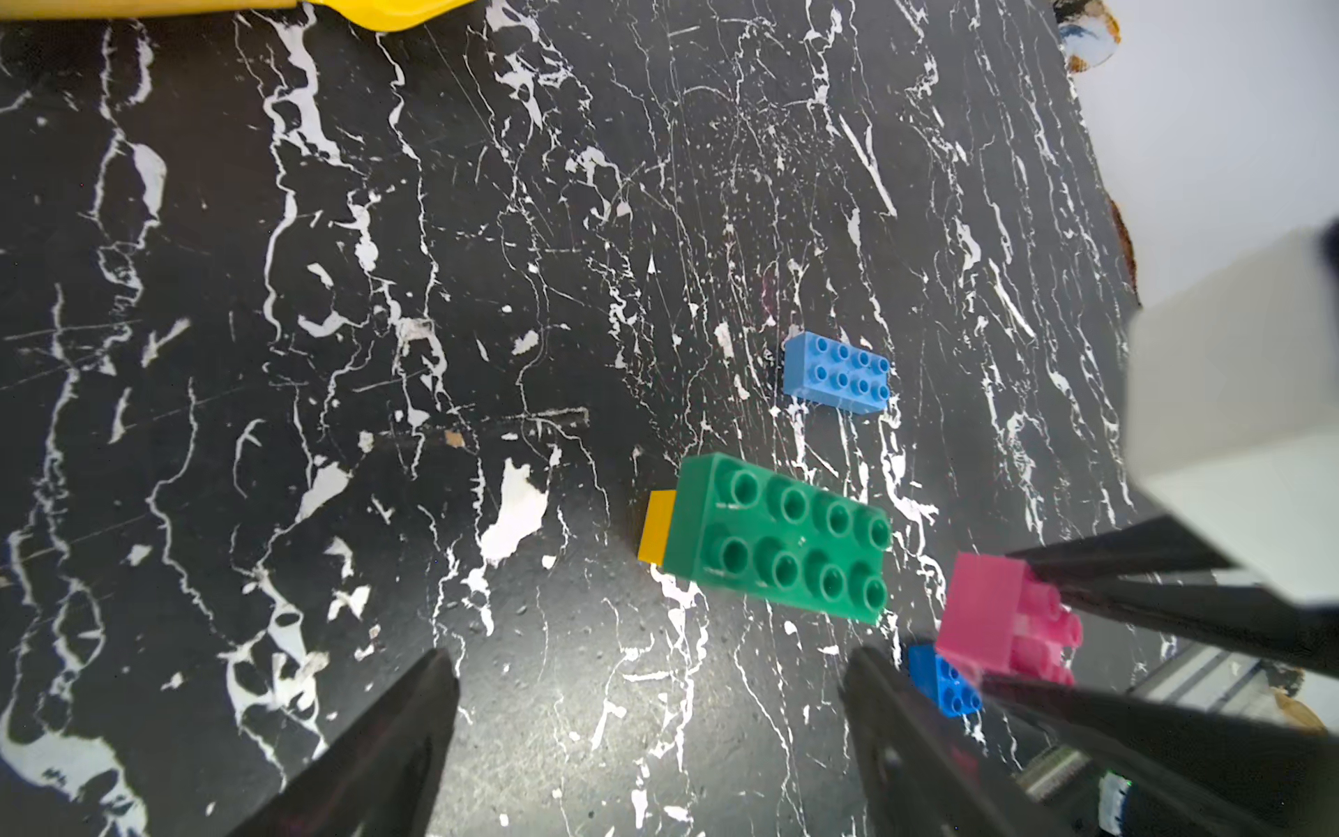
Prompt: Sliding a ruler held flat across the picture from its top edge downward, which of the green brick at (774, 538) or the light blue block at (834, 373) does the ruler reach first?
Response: the light blue block

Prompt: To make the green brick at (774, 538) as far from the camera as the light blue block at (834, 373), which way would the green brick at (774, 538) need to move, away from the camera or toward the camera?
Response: away from the camera

